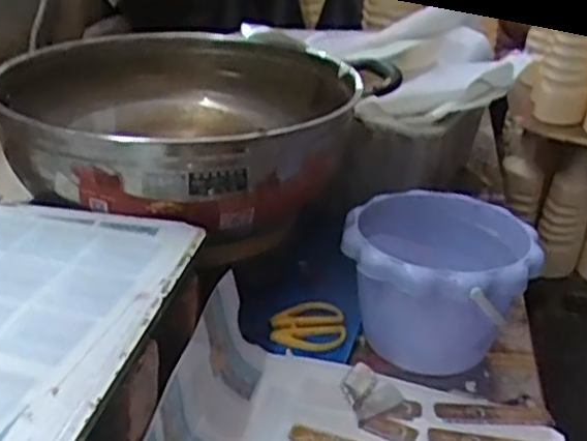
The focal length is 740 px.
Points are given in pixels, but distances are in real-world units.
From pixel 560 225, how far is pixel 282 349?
96.2 cm

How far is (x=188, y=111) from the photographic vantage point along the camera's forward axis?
2.452ft

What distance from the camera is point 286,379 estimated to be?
60.1cm

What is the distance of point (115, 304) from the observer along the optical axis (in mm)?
450

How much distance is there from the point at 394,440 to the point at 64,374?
268 millimetres

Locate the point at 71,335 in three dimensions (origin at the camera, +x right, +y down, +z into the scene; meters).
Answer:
(-0.128, 0.067, 0.425)

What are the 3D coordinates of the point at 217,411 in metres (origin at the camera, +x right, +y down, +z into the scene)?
(-0.056, 0.140, 0.543)

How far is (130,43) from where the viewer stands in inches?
29.03

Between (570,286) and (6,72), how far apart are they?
1.10 metres

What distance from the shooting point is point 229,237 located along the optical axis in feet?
1.95

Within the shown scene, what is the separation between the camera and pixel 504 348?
0.67 m

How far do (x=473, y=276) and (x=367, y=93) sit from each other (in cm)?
22.5

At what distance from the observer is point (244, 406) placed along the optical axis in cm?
56.9

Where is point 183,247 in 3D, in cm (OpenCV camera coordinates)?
(-7.5, 1.9, 50.6)

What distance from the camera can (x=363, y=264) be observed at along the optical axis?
1.851ft

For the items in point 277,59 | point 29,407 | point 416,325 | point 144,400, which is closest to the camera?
point 29,407

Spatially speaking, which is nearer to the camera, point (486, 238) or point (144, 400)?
point (144, 400)

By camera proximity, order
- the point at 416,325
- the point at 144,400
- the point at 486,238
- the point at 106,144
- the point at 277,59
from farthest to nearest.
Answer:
the point at 277,59 → the point at 486,238 → the point at 416,325 → the point at 106,144 → the point at 144,400

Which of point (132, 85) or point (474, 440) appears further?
point (132, 85)

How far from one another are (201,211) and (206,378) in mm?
122

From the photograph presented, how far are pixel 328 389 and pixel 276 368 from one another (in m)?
0.05

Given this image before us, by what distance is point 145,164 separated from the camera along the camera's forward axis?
0.52 meters

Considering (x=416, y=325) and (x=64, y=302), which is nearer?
(x=64, y=302)
